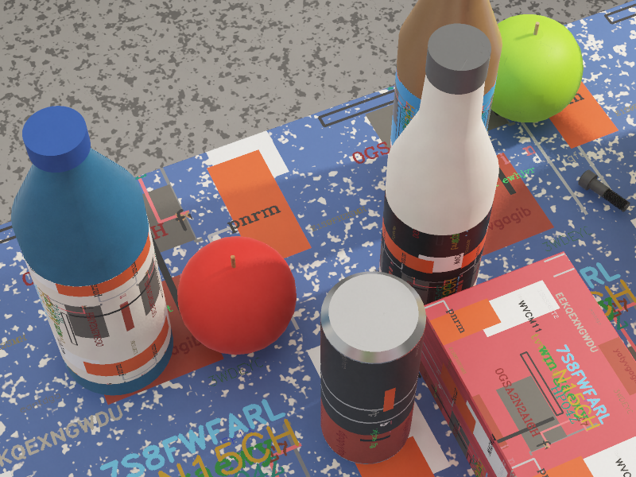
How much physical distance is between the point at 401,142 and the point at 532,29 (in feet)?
0.688

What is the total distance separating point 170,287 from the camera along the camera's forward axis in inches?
30.09

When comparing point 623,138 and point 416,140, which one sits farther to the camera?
point 623,138

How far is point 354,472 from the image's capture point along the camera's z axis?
27.37 inches

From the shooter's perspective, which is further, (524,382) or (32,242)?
(524,382)

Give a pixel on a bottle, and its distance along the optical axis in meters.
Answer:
[91, 257], 0.599 meters

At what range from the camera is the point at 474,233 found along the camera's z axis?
0.657 m

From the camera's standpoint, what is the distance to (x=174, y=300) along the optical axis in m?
0.759

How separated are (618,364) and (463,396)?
87 mm

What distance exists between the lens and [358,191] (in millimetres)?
805

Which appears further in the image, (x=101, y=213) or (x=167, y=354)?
(x=167, y=354)

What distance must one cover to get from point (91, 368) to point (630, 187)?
0.376 meters

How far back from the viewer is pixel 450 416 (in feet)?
2.298

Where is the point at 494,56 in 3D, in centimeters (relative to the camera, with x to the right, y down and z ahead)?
(10.1, -10.4, 68.3)

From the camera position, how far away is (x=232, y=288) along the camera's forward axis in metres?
0.689

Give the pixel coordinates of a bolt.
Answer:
(602, 190)

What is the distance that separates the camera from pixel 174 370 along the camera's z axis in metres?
0.732

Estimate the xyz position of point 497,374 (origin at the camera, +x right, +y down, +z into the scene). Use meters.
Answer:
(0.098, 0.074, 0.657)

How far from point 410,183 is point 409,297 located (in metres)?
0.063
